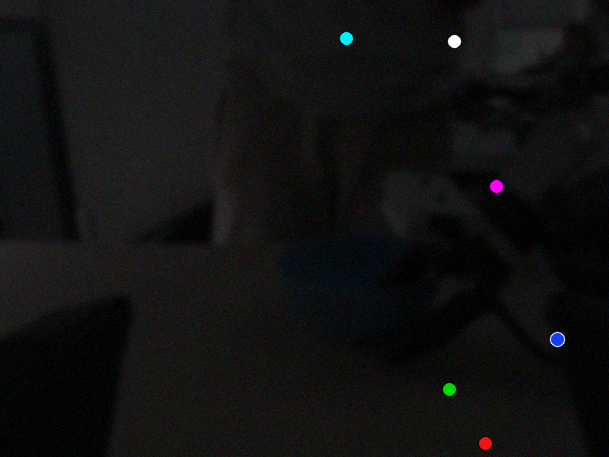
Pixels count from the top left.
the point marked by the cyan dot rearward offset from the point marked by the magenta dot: 40.3 cm
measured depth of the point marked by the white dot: 82.3 cm
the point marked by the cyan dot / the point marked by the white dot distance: 14.5 cm
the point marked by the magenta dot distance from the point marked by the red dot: 15.7 cm
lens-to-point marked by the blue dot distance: 10.2 cm
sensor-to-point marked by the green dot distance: 38.3 cm
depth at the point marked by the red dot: 33.0 cm
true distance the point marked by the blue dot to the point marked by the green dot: 29.7 cm
